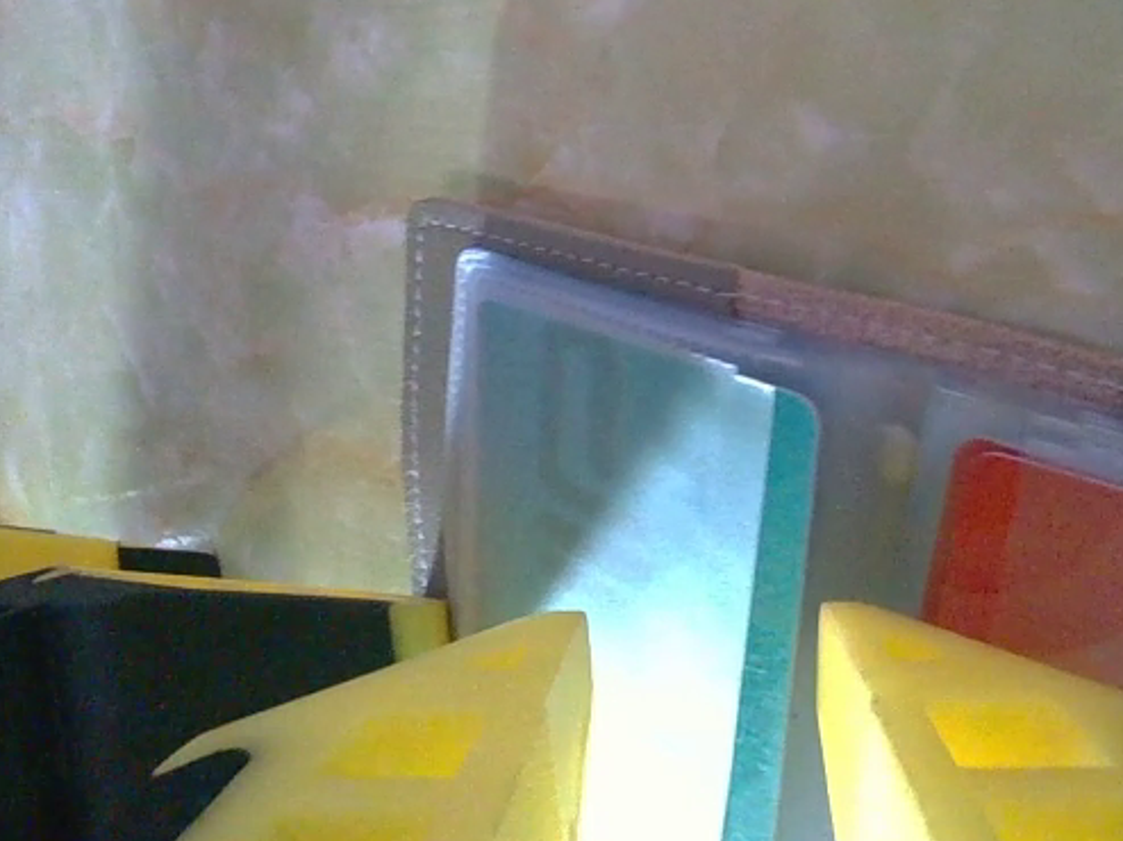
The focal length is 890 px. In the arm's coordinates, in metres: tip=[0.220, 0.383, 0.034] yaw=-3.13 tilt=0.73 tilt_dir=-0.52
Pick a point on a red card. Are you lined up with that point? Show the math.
Red card: pixel (1069, 553)
Spot straight below the gripper: (780, 601)
Error right in the image: about 0.032 m
Error up in the image: about 0.014 m
Image right, in the arm's axes = (cos(yaw), sin(yaw)) = (cos(-3.13), sin(-3.13)) = (-1.000, -0.012)
Image up, in the arm's axes = (-sin(yaw), cos(yaw)) = (0.012, -1.000)
Move = error right * image right + error up * image up = 0.032 * (-1.000, -0.012) + 0.014 * (0.012, -1.000) = (-0.032, -0.014) m
Goal = tip + move = (0.220, 0.383) + (-0.032, -0.014) = (0.188, 0.369) m
Distance to move = sqrt((-0.032)^2 + (-0.014)^2) = 0.035 m
Lined up (within 0.02 m)? 0.035 >= 0.02, so no
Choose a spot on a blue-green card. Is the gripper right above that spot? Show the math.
Blue-green card: pixel (637, 530)
Spot straight below the gripper: (780, 601)
Error right in the image: about -0.021 m
Error up in the image: about 0.005 m
Image right, in the arm's axes = (cos(yaw), sin(yaw)) = (cos(-3.13), sin(-3.13)) = (-1.000, -0.012)
Image up, in the arm's axes = (-sin(yaw), cos(yaw)) = (0.012, -1.000)
Move = error right * image right + error up * image up = -0.021 * (-1.000, -0.012) + 0.005 * (0.012, -1.000) = (0.021, -0.005) m
Goal = tip + move = (0.220, 0.383) + (0.021, -0.005) = (0.241, 0.378) m
Distance to move = sqrt(0.021^2 + (-0.005)^2) = 0.022 m
Lined up (within 0.02 m)? 0.022 >= 0.02, so no
